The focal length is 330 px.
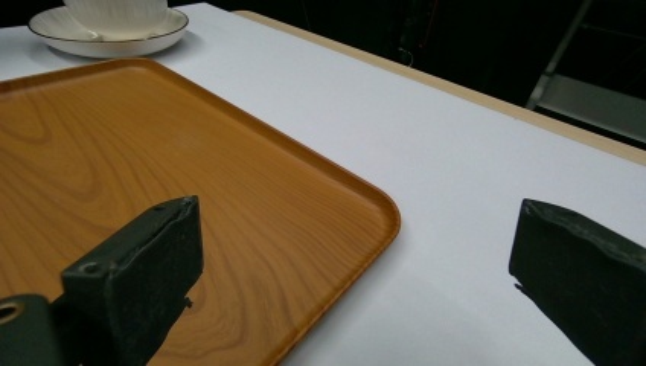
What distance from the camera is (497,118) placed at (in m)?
0.378

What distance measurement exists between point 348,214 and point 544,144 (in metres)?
0.246

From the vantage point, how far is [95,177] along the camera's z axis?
0.799 ft

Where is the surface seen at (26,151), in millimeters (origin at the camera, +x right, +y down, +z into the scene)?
(-233, -24, 259)

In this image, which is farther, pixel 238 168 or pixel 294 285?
pixel 238 168

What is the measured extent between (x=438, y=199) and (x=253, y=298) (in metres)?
0.161

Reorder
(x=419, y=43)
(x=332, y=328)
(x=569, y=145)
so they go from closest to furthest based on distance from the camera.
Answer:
1. (x=332, y=328)
2. (x=569, y=145)
3. (x=419, y=43)

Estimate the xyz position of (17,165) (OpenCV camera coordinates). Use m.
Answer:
(-0.228, -0.013, 0.246)

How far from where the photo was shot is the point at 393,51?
5.112ft

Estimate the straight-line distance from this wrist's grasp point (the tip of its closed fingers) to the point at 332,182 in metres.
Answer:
0.151

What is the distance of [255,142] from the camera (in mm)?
296

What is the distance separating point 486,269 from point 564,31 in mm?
1550

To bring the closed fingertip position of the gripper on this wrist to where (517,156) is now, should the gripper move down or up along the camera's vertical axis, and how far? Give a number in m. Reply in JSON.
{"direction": "up", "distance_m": 0.032}

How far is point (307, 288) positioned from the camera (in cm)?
19.0

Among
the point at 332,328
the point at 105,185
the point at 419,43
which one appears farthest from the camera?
the point at 419,43

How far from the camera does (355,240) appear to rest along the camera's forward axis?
221 millimetres

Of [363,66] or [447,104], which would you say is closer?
[447,104]

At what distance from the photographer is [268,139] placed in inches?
11.81

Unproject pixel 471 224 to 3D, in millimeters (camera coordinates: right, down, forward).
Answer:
(110, 31, 244)

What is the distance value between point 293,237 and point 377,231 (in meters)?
0.058

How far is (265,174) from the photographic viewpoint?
0.864 feet

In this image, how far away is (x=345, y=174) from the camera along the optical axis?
260mm

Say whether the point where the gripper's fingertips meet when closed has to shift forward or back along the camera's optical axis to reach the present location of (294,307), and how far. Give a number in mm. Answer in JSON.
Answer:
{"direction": "forward", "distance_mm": 68}

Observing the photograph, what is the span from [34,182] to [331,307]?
0.228m

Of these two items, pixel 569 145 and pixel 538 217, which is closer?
pixel 538 217

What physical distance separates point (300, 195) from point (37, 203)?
0.177 meters

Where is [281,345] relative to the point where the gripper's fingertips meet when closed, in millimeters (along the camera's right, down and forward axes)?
(-29, 75, 52)
